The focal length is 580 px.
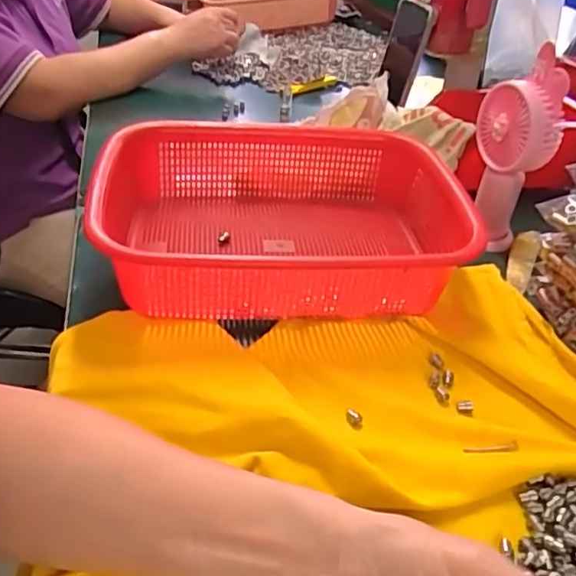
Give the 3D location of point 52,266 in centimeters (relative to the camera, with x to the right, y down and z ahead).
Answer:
(-36.4, -3.3, 88.5)

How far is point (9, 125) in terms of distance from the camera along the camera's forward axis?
880mm

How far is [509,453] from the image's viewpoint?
0.347 m

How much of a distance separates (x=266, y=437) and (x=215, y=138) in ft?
0.972

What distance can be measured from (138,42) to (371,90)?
413 millimetres

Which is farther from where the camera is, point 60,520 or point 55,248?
point 55,248

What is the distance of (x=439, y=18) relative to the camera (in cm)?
60.9

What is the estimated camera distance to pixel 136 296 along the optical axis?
40.0 cm

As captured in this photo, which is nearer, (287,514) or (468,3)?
(287,514)

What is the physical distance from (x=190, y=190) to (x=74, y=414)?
0.297m

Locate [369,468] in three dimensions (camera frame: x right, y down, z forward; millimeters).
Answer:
(45, 101, 321)

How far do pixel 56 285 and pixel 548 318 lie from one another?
71.2 centimetres

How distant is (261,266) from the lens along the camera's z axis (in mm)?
368

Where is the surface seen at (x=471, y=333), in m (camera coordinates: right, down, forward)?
(0.136, 0.033, 0.426)

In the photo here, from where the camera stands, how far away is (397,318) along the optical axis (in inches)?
17.38

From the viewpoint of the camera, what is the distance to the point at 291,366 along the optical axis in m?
0.395

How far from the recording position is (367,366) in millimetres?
399

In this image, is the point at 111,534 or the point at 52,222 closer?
the point at 111,534

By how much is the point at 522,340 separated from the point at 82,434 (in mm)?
311

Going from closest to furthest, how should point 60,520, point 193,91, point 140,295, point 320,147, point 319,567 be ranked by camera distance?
point 319,567, point 60,520, point 140,295, point 320,147, point 193,91

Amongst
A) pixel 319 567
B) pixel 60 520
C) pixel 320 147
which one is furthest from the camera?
pixel 320 147

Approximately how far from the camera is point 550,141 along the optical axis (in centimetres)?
46.9

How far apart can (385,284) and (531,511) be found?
175 millimetres
